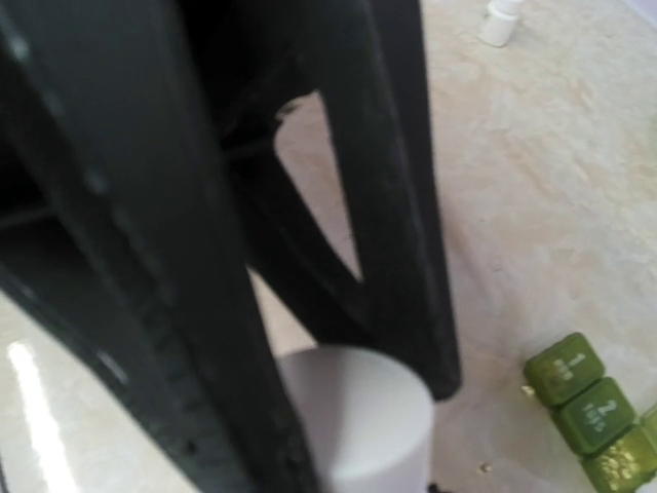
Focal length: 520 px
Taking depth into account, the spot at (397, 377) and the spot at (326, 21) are 52 mm apart.
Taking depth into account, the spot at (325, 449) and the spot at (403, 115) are 46 mm apart.
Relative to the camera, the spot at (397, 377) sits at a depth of 74 mm.
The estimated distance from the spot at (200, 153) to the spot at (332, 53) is 34 mm.
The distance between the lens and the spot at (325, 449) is 63 mm.
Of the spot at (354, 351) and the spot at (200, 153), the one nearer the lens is the spot at (200, 153).
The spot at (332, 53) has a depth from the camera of 73 mm.
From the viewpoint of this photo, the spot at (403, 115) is 72 mm away.
